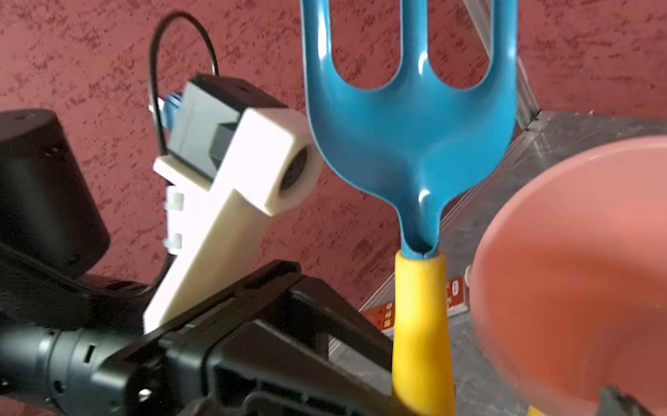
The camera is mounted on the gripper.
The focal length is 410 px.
Query: How far does the blue three-tined fork at (x=416, y=134) lie from the point of view of this shot (centimetres)?
Result: 13.5 centimeters
Query: Is the surface at (x=608, y=273) out past 10 centimeters from the camera?
Result: yes
Query: Is the surface at (x=178, y=20) further away from the camera than the surface at (x=543, y=212)?
Result: yes
Query: How much distance separates the camera from the surface at (x=22, y=17) (centimetres)?
Result: 50.3 centimeters
Query: Which one's nearer, the surface at (x=350, y=109) or the surface at (x=496, y=390)?
Result: the surface at (x=350, y=109)
